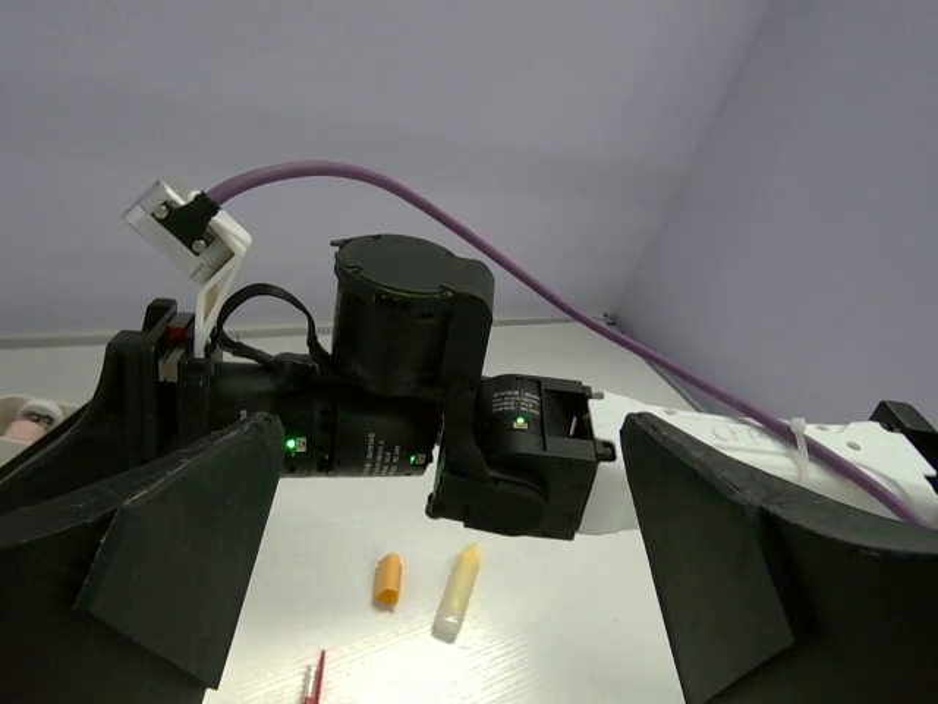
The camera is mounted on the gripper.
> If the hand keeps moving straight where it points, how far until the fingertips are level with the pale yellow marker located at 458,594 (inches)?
3.4
